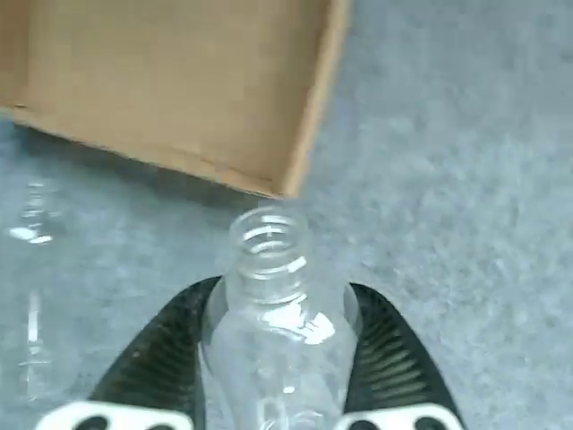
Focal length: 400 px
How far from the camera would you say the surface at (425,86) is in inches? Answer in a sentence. The distance between the lens and the surface at (425,86) is 8.2 inches.
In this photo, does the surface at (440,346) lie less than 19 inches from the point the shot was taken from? Yes
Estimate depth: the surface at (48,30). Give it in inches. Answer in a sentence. The camera sees the surface at (48,30) at a depth of 7.8 inches.
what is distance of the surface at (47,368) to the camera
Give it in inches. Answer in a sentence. The surface at (47,368) appears at a camera distance of 9.1 inches.
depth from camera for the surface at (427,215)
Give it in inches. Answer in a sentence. The distance between the camera and the surface at (427,215) comes out to 8.7 inches.
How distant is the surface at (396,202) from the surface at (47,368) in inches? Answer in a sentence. The surface at (47,368) and the surface at (396,202) sit about 8.6 inches from each other.
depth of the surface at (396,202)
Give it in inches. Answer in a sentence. Measured from the camera, the surface at (396,202) is 8.6 inches away.
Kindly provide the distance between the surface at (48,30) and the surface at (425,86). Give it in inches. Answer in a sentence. From the surface at (48,30) to the surface at (425,86) it is 7.5 inches.
